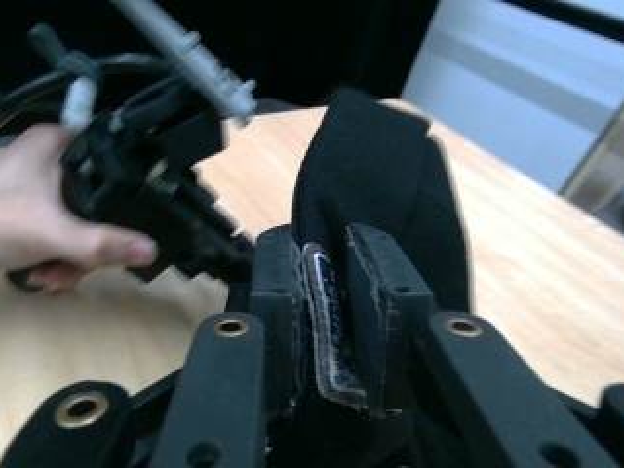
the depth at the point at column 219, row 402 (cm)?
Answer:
The point at column 219, row 402 sits 5.1 cm from the camera.
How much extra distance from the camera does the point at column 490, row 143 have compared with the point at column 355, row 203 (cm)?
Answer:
The distance from the camera to the point at column 490, row 143 exceeds that to the point at column 355, row 203 by 131.0 cm.
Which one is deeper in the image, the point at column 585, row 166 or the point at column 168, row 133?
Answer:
Seen from the camera, of the point at column 168, row 133 and the point at column 585, row 166 the further one is the point at column 585, row 166.
